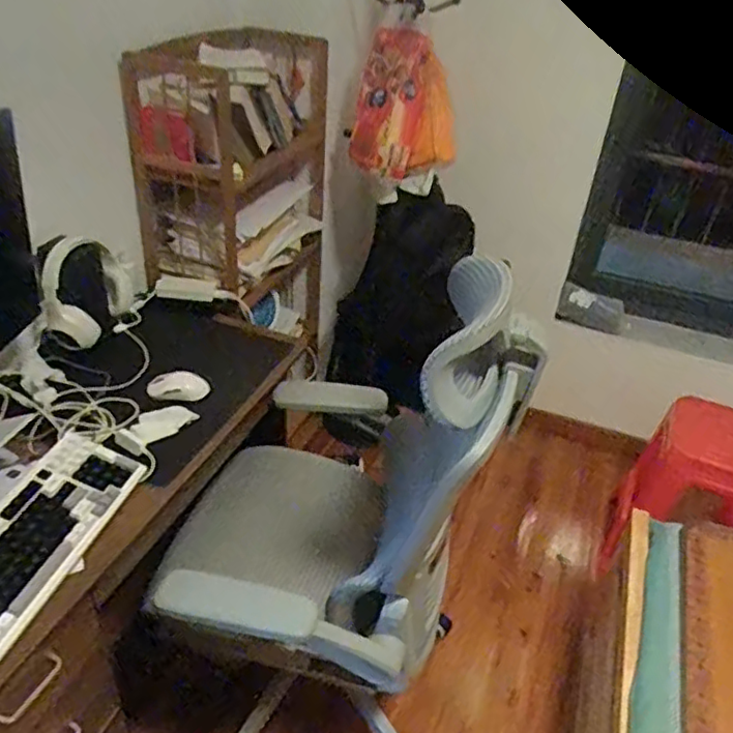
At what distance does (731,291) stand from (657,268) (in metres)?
0.24

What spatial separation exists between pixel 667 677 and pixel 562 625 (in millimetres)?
566

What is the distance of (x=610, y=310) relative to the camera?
211.1 centimetres

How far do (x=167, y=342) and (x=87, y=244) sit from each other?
25.0 cm

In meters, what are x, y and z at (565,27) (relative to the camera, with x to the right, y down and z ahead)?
(0.530, -0.902, 1.733)

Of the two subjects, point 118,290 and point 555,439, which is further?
point 555,439

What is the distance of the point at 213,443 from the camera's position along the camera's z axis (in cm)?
116.9

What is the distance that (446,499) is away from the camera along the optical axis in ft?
2.89

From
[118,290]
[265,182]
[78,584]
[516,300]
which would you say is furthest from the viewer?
[516,300]

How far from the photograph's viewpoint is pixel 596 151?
1.94 metres

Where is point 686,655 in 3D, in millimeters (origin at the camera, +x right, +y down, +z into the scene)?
(561, 506, 1139)

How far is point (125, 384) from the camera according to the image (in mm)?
1304

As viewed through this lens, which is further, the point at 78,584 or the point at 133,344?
the point at 133,344

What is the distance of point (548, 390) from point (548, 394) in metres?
0.01

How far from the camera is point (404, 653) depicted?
1061 mm

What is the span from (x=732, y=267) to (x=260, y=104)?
60.37 inches

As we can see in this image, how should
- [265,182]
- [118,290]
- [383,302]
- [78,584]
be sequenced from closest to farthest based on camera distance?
[78,584] → [118,290] → [265,182] → [383,302]

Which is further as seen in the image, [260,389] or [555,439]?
[555,439]

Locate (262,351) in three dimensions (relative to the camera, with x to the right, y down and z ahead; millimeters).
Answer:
(-223, -32, 1393)

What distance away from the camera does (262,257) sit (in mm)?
1576

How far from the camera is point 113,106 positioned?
1.36 m

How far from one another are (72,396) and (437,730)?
3.489 feet

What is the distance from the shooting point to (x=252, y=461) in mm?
1454
